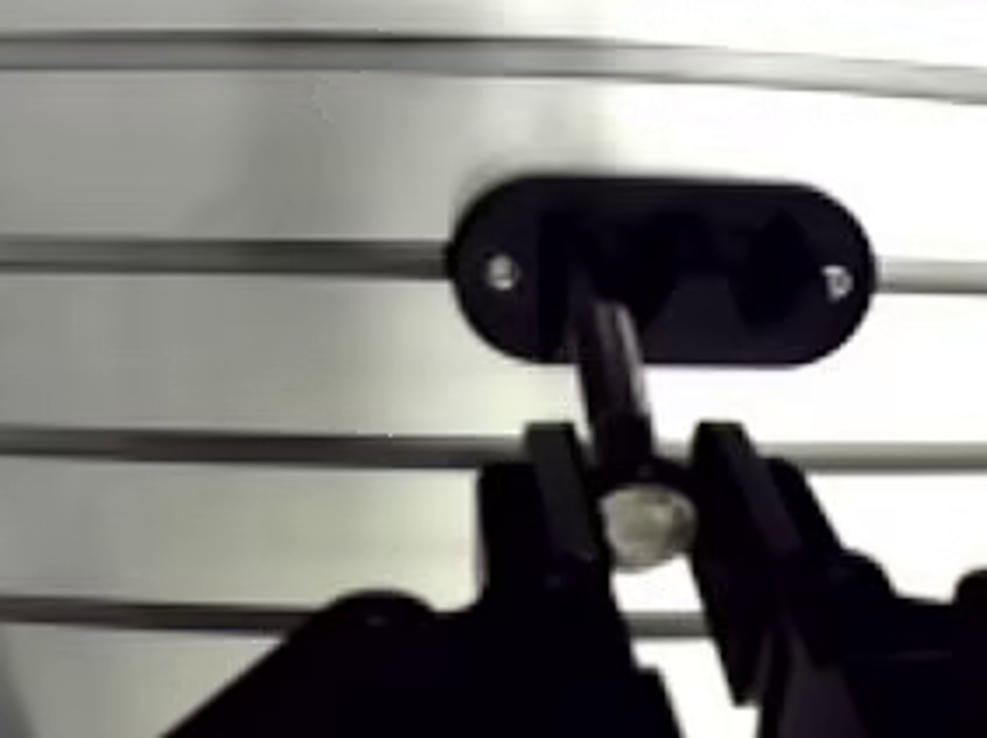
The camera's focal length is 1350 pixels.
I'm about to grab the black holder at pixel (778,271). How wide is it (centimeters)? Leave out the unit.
4.3
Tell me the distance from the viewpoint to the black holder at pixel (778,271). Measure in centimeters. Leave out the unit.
31.0
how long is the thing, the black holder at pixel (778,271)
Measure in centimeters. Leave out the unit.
10.5
